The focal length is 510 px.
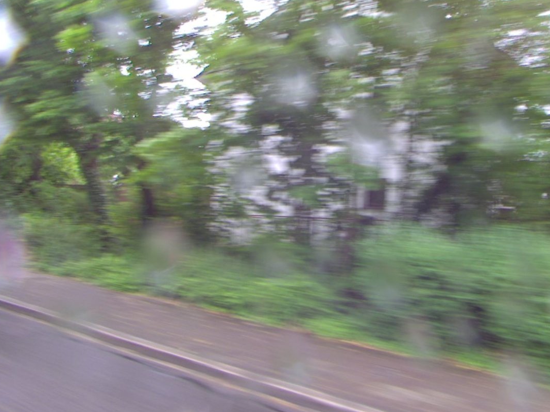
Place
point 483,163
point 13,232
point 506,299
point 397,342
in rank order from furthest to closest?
1. point 13,232
2. point 483,163
3. point 397,342
4. point 506,299

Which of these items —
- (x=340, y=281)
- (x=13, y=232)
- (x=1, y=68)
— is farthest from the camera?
(x=13, y=232)

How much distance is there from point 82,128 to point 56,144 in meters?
1.39

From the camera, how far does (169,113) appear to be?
1333cm

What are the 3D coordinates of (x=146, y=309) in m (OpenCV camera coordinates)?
(-2.12, 1.67, 8.68)

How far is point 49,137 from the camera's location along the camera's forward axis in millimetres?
10837

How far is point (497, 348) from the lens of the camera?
22.0ft

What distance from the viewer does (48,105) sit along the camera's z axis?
9706mm

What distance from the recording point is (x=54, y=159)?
20002 millimetres

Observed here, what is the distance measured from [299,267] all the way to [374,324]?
225 cm

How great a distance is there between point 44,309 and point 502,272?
663 cm

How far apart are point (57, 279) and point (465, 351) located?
8.29m

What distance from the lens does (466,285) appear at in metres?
6.26

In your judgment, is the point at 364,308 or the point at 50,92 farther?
the point at 50,92

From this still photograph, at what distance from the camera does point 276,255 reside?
9.63 m

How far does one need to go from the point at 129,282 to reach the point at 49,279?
2.14 meters

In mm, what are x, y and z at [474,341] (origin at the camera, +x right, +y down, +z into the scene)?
(2896, 1898, 7010)

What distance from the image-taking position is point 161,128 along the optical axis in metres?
10.1

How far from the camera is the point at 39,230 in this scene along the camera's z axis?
41.1 feet

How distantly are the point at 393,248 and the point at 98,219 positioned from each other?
34.8ft

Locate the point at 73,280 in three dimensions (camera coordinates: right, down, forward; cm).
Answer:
(-415, 152, 1104)

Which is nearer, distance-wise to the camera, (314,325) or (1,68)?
(314,325)
